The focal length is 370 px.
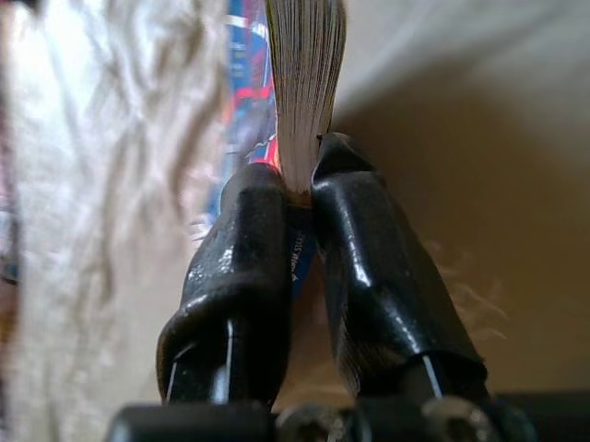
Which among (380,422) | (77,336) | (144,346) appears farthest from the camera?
(77,336)

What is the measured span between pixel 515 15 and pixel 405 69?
4.5 centimetres

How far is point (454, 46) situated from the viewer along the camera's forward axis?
147 mm

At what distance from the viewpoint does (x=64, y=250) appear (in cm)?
52.6

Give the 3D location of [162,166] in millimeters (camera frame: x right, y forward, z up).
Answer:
(-119, 334, 46)

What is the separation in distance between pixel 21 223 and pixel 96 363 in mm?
535

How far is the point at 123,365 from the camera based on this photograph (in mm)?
359

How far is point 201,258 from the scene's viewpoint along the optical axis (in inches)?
2.49

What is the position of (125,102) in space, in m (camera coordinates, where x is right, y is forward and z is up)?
(-0.189, 0.410, 0.129)

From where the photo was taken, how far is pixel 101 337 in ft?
1.32

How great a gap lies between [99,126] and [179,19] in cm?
20.4

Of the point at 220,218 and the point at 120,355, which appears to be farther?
the point at 120,355

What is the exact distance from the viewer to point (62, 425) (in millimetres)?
469

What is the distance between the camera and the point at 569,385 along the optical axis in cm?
11.0

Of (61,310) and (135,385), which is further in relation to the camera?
(61,310)

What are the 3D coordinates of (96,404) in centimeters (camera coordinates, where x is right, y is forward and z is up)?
(-21.6, 40.0, -20.7)

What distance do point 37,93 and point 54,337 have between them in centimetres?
53.1

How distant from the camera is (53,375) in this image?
1.672ft

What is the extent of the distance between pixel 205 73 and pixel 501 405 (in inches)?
11.77

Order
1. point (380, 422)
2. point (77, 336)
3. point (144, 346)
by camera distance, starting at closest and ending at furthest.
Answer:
point (380, 422)
point (144, 346)
point (77, 336)

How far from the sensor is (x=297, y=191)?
0.275ft

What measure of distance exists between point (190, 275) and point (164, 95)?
0.32 m

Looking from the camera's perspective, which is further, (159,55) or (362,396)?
(159,55)
